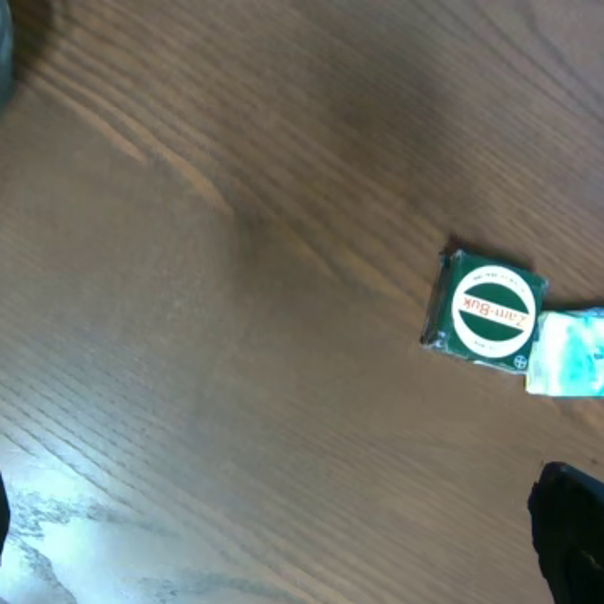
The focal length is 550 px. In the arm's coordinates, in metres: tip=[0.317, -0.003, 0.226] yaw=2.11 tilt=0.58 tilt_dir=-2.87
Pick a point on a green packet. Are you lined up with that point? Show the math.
Green packet: pixel (489, 294)
Where the gripper would land: (193, 398)
Error right in the picture ~ 0.176 m
Error up in the picture ~ 0.064 m
Picture right, in the arm's axes = (cos(yaw), sin(yaw)) = (cos(2.11), sin(2.11)) = (-0.513, 0.858)
Picture up, in the arm's axes = (-sin(yaw), cos(yaw)) = (-0.858, -0.513)
Move = error right * picture right + error up * picture up = 0.176 * (-0.513, 0.858) + 0.064 * (-0.858, -0.513) = (-0.145, 0.118) m
New position = tip + move = (0.317, -0.003) + (-0.145, 0.118) = (0.172, 0.115) m
Length of the move = sqrt((-0.145)**2 + 0.118**2) = 0.187 m
Lined up (within 0.02 m)? 0.187 >= 0.02, so no
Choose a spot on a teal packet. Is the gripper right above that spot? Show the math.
Teal packet: pixel (589, 361)
Where the gripper would land: (193, 398)
Error right in the picture ~ 0.238 m
Error up in the picture ~ 0.024 m
Picture right, in the arm's axes = (cos(yaw), sin(yaw)) = (cos(2.11), sin(2.11)) = (-0.513, 0.858)
Picture up, in the arm's axes = (-sin(yaw), cos(yaw)) = (-0.858, -0.513)
Move = error right * picture right + error up * picture up = 0.238 * (-0.513, 0.858) + 0.024 * (-0.858, -0.513) = (-0.143, 0.192) m
New position = tip + move = (0.317, -0.003) + (-0.143, 0.192) = (0.174, 0.189) m
Length of the move = sqrt((-0.143)**2 + 0.192**2) = 0.239 m
Lined up (within 0.02 m)? 0.239 >= 0.02, so no
